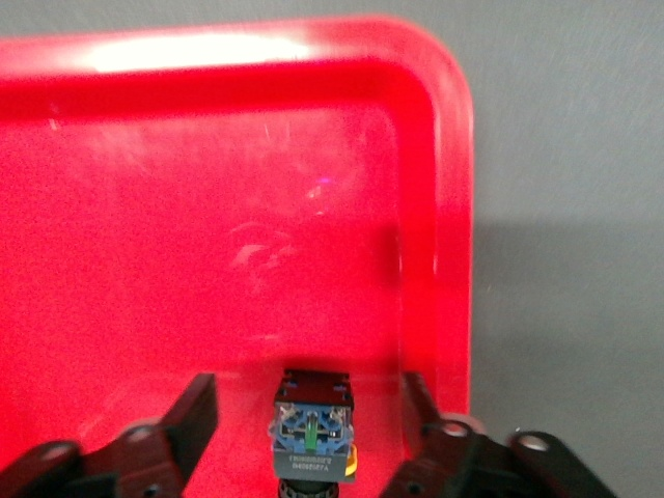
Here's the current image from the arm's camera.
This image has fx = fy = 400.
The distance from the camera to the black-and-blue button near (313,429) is 0.173 m.
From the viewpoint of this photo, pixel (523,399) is 0.204 m away.
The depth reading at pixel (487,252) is 0.187 m.
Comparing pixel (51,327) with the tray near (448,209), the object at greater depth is pixel (51,327).
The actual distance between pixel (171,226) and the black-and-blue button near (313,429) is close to 0.110 m.
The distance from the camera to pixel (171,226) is 0.184 m.
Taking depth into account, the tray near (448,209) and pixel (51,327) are 0.194 m apart.
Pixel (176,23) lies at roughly 0.166 m from the camera.
